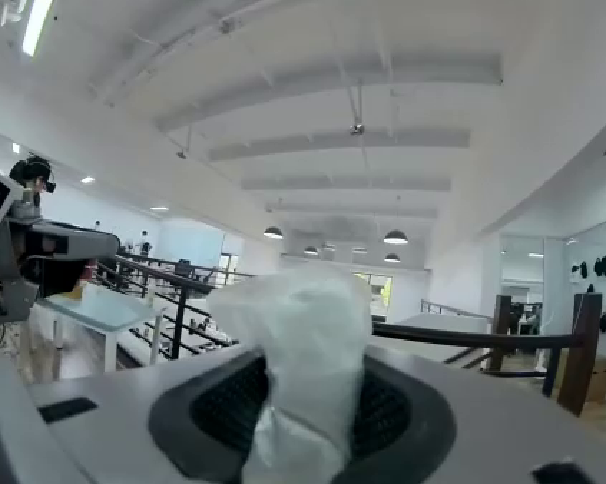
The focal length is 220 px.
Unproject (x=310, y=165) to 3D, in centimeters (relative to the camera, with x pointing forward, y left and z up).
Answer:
(459.3, -15.3, 168.9)

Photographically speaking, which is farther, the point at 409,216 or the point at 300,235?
the point at 300,235

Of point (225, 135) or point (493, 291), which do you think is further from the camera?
point (225, 135)

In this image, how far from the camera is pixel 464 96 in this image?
2015 mm

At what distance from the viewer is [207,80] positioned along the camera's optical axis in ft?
7.980

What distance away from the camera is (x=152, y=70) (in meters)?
1.967

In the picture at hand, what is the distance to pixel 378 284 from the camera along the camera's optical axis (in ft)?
21.907

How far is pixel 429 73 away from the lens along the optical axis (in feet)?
5.803

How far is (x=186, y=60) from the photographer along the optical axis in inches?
80.93

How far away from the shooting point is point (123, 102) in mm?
2732

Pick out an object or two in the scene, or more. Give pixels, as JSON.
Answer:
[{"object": "tissue", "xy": [298, 344]}]

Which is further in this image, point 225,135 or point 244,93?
point 225,135

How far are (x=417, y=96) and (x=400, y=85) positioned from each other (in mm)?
462

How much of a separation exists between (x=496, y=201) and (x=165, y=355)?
3830mm

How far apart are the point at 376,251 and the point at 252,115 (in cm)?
516.2

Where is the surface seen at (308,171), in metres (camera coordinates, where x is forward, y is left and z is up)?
(4.845, -0.128, 1.640)

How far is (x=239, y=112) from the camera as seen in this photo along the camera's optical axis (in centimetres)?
312.7

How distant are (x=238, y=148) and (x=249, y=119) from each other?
1.078 meters
